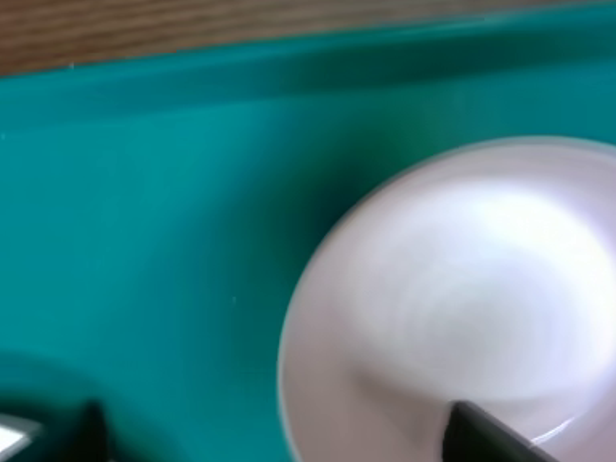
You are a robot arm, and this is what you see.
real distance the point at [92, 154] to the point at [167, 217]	3.5 cm.
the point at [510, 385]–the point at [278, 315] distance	7.7 cm.
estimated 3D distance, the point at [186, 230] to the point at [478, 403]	11.2 cm.
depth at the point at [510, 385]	16.5 cm.
